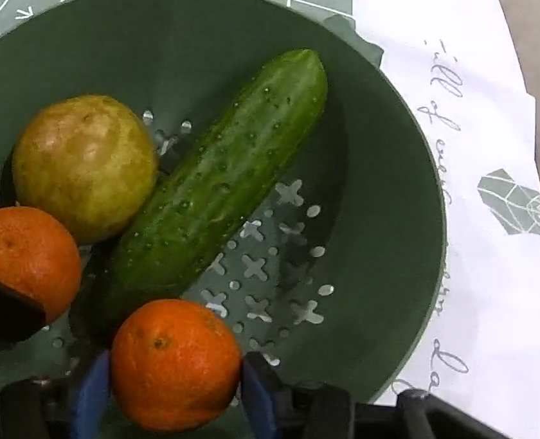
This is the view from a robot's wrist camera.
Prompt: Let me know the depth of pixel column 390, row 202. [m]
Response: 0.192m

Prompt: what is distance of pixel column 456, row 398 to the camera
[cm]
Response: 22.1cm

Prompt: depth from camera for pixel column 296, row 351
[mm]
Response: 203mm

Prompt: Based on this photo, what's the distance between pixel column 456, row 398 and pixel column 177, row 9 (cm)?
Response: 22.9cm

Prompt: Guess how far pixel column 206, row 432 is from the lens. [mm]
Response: 134mm

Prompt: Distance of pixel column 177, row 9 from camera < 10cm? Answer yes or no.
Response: No

